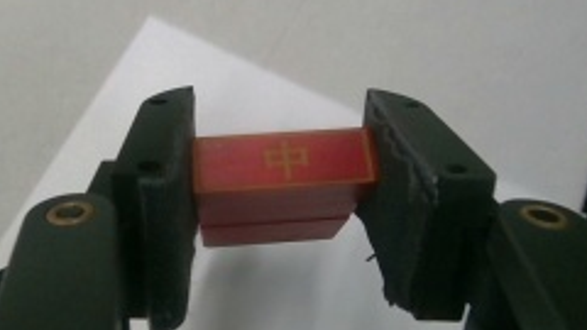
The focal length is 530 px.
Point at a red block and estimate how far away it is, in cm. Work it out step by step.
Location: (282, 182)
Edge pixels: (197, 192), (372, 181)
Span in pixels = sqrt((372 - 197)^2 + (192 - 181)^2) = 175 px
Physical span ≈ 3.3 cm
Depth = focal length * physical span / span in pixels = 530 * 3.3 / 175 = 10.0 cm
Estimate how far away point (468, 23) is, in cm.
18.4
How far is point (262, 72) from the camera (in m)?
0.170
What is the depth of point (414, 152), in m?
0.087
